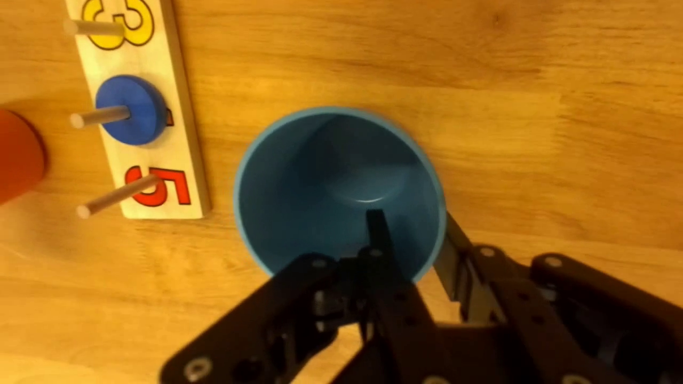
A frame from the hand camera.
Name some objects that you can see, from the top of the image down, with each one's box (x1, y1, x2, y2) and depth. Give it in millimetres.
wooden number peg board: [65, 0, 209, 219], 210 mm
blue wooden disc: [96, 75, 166, 146], 208 mm
orange cup: [0, 109, 45, 204], 238 mm

